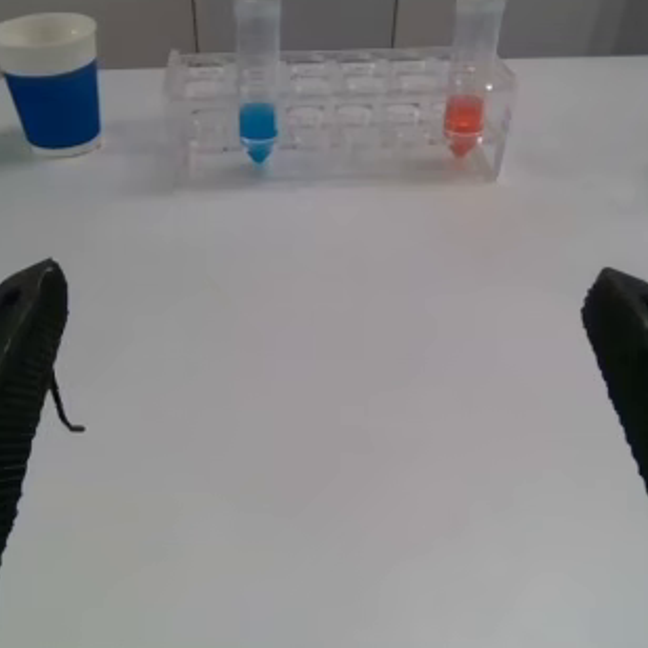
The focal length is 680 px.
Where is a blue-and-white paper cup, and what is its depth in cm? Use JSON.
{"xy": [43, 43], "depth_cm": 47.4}
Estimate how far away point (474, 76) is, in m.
0.469
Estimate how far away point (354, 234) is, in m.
0.439
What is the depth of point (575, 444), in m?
0.307
